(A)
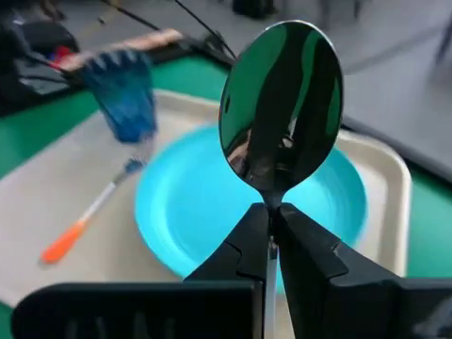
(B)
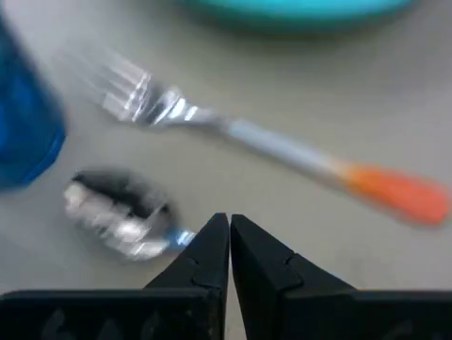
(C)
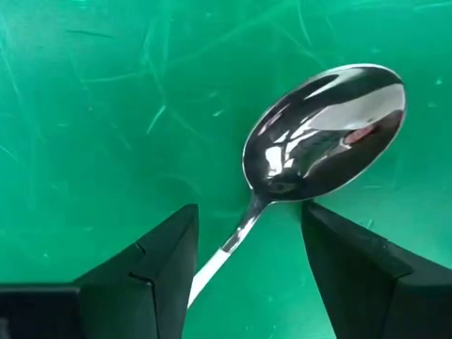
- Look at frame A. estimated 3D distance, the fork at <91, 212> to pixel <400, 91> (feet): 8.1
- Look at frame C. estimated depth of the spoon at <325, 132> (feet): 0.3
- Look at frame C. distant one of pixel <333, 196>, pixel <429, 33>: pixel <333, 196>
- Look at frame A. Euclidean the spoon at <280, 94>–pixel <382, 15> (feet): 14.3
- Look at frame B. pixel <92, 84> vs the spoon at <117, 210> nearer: spoon at <117, 210>
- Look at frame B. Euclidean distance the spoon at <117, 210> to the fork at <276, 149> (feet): 0.3
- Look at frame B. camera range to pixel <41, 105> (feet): 0.5
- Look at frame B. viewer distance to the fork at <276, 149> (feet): 0.5
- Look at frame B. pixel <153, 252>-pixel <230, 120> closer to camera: pixel <153, 252>
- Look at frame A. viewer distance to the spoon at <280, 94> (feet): 0.3
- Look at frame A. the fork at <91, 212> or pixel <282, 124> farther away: fork at <91, 212>
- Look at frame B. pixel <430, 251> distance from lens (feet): 0.5
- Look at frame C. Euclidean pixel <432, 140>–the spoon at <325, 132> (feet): 0.1
